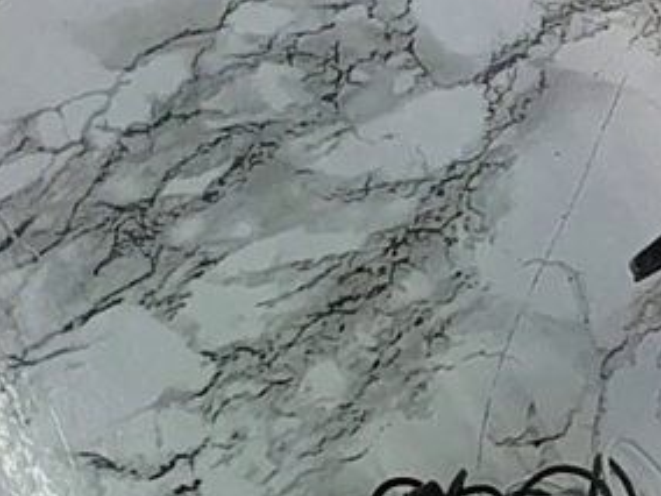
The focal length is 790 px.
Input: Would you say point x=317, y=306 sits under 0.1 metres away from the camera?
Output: No
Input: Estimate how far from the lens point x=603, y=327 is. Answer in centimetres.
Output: ~24.4 centimetres
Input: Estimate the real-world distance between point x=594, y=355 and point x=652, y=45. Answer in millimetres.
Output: ~167 millimetres
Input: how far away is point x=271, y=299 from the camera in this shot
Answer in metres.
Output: ~0.204 metres
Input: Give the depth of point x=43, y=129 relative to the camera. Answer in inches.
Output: ~7.9 inches
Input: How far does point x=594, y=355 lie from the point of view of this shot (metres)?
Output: ~0.237 metres
